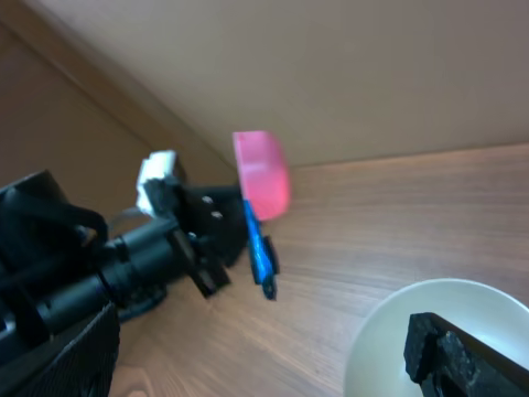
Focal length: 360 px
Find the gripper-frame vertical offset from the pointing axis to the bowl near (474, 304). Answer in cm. Down by 13.6 centimeters.
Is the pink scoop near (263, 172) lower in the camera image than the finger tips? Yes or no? No.
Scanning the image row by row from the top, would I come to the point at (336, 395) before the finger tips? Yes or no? No.
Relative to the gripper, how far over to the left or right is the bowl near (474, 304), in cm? Right by 17.3 centimeters.
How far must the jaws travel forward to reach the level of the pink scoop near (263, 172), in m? 0.165 meters.
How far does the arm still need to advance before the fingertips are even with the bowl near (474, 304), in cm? 16.5 centimeters.
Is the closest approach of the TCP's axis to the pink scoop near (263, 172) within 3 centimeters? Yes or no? Yes.
